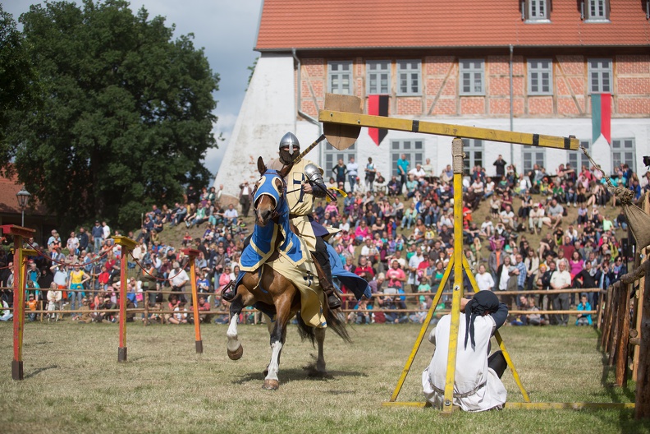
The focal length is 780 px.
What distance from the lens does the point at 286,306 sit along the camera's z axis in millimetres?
9930

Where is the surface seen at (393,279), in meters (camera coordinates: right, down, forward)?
(1.99, 1.80, 22.80)

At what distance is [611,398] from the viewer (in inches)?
344

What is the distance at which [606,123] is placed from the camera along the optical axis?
3872 cm

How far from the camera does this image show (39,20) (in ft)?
150

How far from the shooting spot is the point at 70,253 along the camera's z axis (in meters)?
27.9

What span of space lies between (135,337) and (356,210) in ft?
46.9

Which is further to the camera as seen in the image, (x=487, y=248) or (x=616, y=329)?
(x=487, y=248)

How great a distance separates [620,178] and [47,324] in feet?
68.7

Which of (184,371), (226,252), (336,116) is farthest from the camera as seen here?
(226,252)

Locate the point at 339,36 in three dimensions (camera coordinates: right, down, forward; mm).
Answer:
(735, -9218, 40125)

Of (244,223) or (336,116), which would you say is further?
(244,223)

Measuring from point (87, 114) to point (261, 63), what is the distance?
10675 mm

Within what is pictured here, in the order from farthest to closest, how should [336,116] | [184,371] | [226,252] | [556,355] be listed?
[226,252] → [556,355] → [184,371] → [336,116]

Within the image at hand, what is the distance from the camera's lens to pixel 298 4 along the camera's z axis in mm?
41312

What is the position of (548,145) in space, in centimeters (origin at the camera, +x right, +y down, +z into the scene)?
(222, -71, 778)

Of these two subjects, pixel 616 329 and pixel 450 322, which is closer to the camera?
pixel 450 322

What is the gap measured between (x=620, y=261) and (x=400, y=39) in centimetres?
2241

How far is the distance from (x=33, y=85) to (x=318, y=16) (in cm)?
1954

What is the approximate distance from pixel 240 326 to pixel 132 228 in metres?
24.7

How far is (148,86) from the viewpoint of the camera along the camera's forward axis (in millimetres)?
46062

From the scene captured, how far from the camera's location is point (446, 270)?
810cm

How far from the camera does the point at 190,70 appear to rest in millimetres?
48312
